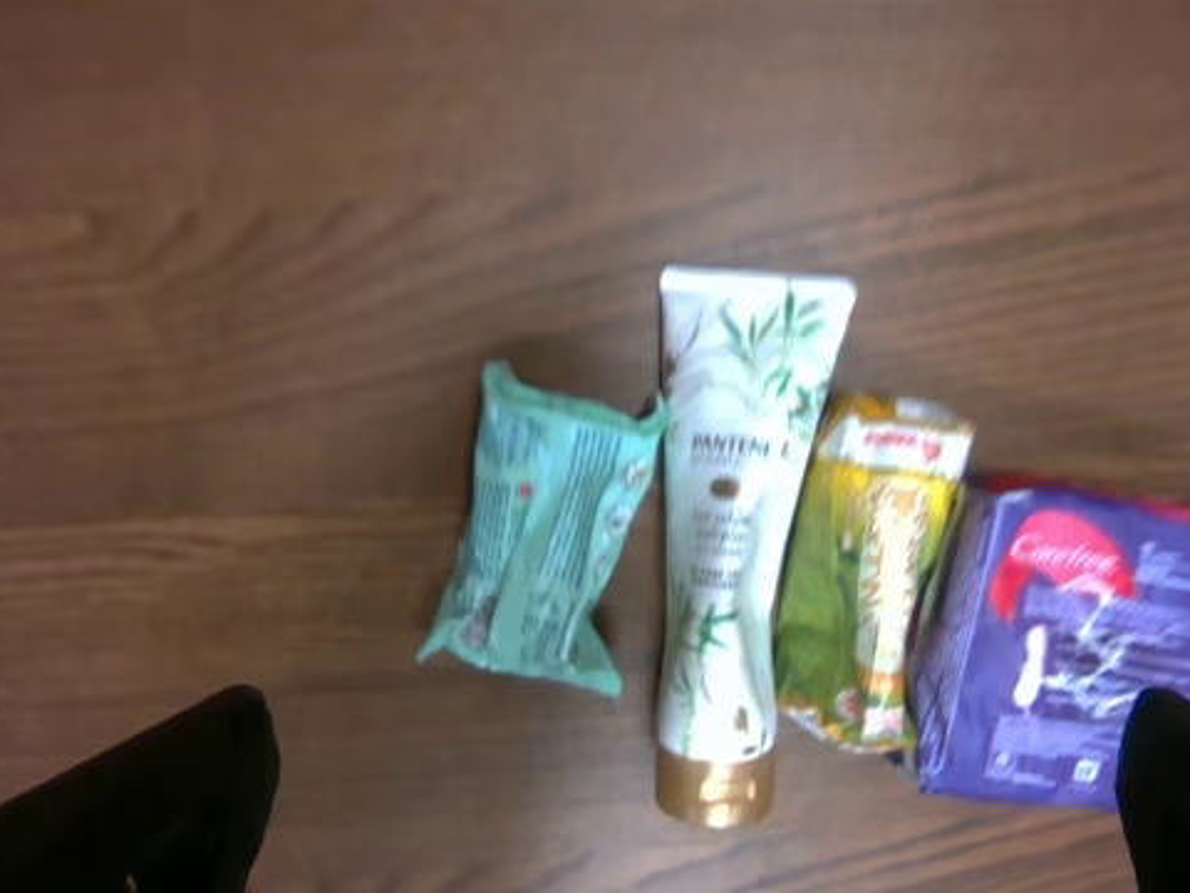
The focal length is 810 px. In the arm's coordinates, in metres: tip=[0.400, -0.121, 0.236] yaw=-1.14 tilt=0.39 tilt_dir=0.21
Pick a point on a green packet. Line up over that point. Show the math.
Green packet: at (566, 455)
Going straight down, the gripper lands at: (630, 493)
Error right in the image ≈ -0.023 m
Error up in the image ≈ 0.014 m
Image right, in the arm's axes = (cos(yaw), sin(yaw)) = (cos(-1.14), sin(-1.14)) = (0.418, -0.909)
Image up, in the arm's axes = (-sin(yaw), cos(yaw)) = (0.909, 0.418)
Move = error right · image right + error up · image up = -0.023 · (0.418, -0.909) + 0.014 · (0.909, 0.418) = (0.003, 0.027) m
Target = tip + move = (0.400, -0.121) + (0.003, 0.027) = (0.403, -0.094) m
Length of the move = √(0.003² + 0.027²) = 0.027 m
Lined up to begin with (within 0.02 m)? 0.027 ≥ 0.02, so no
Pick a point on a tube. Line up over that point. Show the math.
Tube: at (754, 323)
Going straight down, the gripper lands at: (630, 493)
Error right in the image ≈ 0.048 m
Error up in the image ≈ 0.065 m
Image right, in the arm's axes = (cos(yaw), sin(yaw)) = (cos(-1.14), sin(-1.14)) = (0.418, -0.909)
Image up, in the arm's axes = (-sin(yaw), cos(yaw)) = (0.909, 0.418)
Move = error right · image right + error up · image up = 0.048 · (0.418, -0.909) + 0.065 · (0.909, 0.418) = (0.079, -0.016) m
Target = tip + move = (0.400, -0.121) + (0.079, -0.016) = (0.479, -0.137) m
Length of the move = √(0.079² + (-0.016)²) = 0.081 m
Lined up to begin with (within 0.02 m)? 0.081 ≥ 0.02, so no
